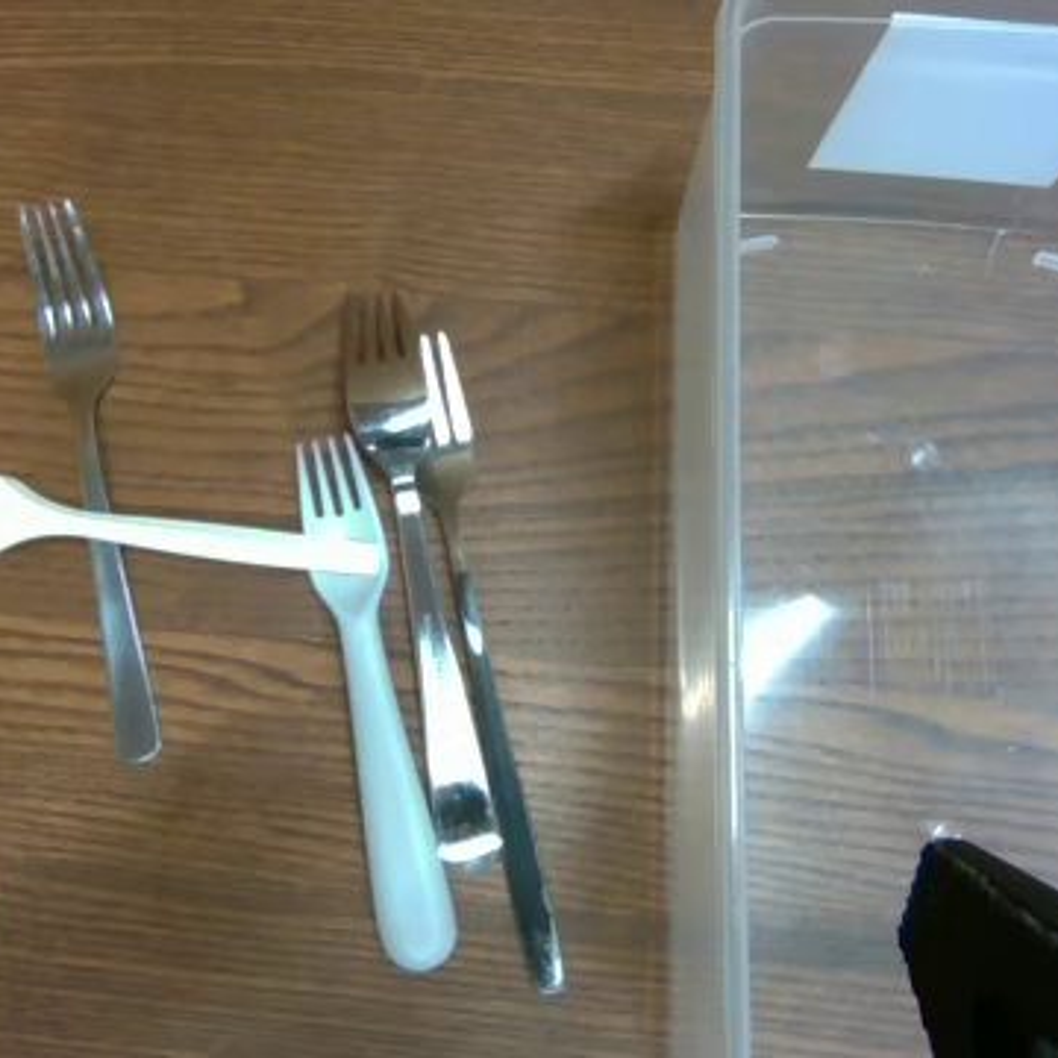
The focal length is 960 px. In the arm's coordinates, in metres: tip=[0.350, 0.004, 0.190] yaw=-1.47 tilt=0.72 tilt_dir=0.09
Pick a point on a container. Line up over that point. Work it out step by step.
Container: at (1027, 283)
Spot straight below the gripper: (437, 814)
Error right in the picture ≈ 0.203 m
Error up in the picture ≈ 0.178 m
Picture right, in the arm's axes = (cos(yaw), sin(yaw)) = (cos(-1.47), sin(-1.47)) = (0.101, -0.995)
Picture up, in the arm's axes = (-sin(yaw), cos(yaw)) = (0.995, 0.101)
Move = error right × picture right + error up × picture up = 0.203 × (0.101, -0.995) + 0.178 × (0.995, 0.101) = (0.198, -0.184) m
Goal = tip + move = (0.350, 0.004) + (0.198, -0.184) = (0.548, -0.180) m
Distance to move = √(0.198² + (-0.184)²) = 0.270 m
Already lined up (within 0.02 m)? 0.270 ≥ 0.02, so no
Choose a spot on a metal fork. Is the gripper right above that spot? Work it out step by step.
Metal fork: at (389, 401)
Spot straight below the gripper: (437, 814)
Error right in the picture ≈ -0.016 m
Error up in the picture ≈ 0.128 m
Picture right, in the arm's axes = (cos(yaw), sin(yaw)) = (cos(-1.47), sin(-1.47)) = (0.101, -0.995)
Picture up, in the arm's axes = (-sin(yaw), cos(yaw)) = (0.995, 0.101)
Move = error right × picture right + error up × picture up = -0.016 × (0.101, -0.995) + 0.128 × (0.995, 0.101) = (0.126, 0.029) m
Goal = tip + move = (0.350, 0.004) + (0.126, 0.029) = (0.476, 0.033) m
Distance to move = √(0.126² + 0.029²) = 0.129 m
Lined up (within 0.02 m)? 0.129 ≥ 0.02, so no
